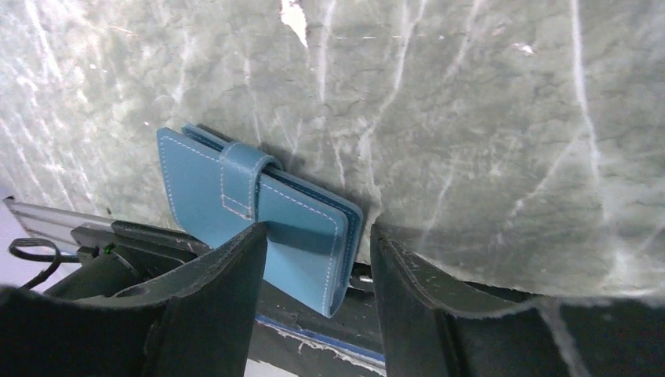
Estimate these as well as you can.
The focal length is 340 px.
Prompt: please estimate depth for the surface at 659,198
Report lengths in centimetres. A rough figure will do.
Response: Approx. 9 centimetres.

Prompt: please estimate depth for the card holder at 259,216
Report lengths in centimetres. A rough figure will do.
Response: Approx. 15 centimetres.

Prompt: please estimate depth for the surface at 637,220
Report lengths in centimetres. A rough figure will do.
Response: Approx. 10 centimetres.

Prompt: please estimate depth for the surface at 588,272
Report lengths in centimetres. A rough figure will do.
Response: Approx. 11 centimetres.

